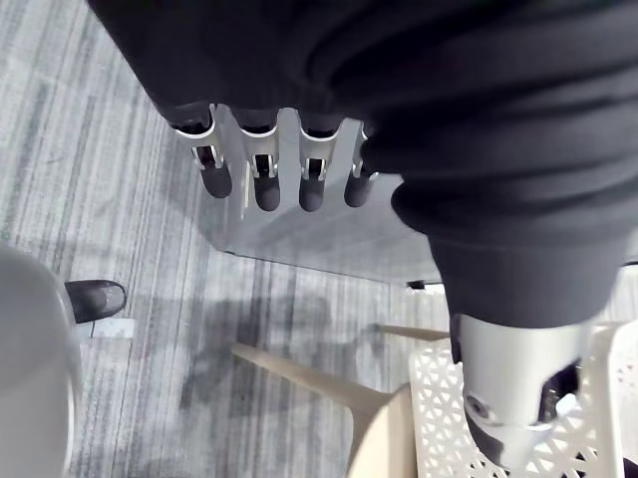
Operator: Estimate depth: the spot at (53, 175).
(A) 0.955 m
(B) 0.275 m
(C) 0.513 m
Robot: (C)
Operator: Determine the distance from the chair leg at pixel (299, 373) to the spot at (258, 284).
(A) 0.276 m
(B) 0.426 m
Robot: (A)
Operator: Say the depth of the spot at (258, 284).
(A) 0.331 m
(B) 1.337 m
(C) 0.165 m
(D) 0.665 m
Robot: (D)
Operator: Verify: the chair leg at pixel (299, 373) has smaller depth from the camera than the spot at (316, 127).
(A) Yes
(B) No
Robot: (B)
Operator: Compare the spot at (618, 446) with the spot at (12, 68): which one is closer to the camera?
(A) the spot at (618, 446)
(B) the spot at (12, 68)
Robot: (A)
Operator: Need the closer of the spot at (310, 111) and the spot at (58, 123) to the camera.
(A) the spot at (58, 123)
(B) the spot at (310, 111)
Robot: (B)
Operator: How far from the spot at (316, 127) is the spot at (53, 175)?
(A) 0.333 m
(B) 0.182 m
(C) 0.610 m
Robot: (C)
